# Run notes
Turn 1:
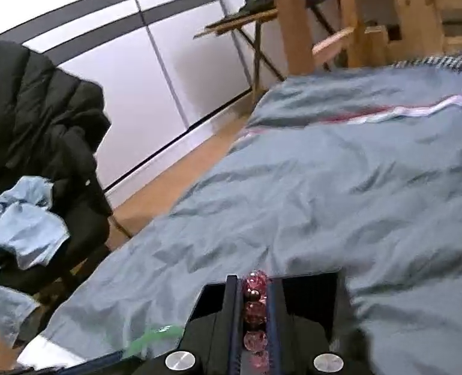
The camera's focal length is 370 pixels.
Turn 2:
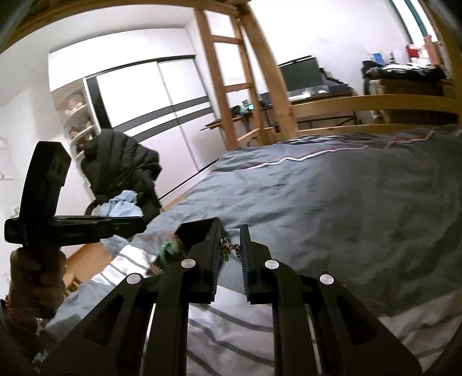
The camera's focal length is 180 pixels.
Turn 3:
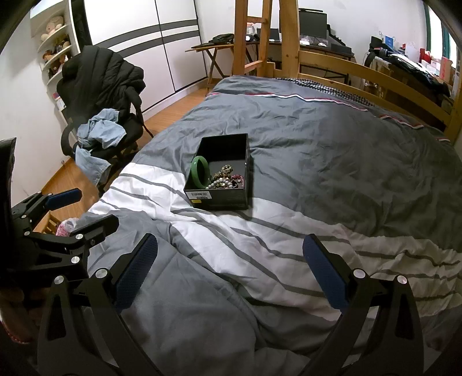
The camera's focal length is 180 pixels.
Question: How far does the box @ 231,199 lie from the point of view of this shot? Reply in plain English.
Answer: I'd estimate 0.34 m.

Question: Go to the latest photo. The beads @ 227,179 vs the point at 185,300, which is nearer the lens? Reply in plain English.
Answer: Pretty sure it's the point at 185,300.

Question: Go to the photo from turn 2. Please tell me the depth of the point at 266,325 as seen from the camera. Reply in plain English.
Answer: 0.21 m, roughly.

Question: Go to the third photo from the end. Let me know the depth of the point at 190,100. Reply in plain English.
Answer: Close to 2.44 m.

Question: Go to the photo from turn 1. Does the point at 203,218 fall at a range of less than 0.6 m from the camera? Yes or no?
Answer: Yes

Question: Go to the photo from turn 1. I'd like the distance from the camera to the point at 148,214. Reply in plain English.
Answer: 1.86 m, roughly.

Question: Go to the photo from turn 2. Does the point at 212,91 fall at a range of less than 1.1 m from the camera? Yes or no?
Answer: No

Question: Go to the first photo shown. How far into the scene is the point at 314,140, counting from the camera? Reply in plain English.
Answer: I'd estimate 0.53 m.

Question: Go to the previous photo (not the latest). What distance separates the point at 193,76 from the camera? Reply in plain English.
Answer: It's 2.44 m away.

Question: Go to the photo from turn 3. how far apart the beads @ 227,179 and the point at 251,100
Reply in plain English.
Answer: About 0.39 m apart.

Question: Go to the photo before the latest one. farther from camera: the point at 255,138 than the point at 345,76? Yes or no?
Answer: No

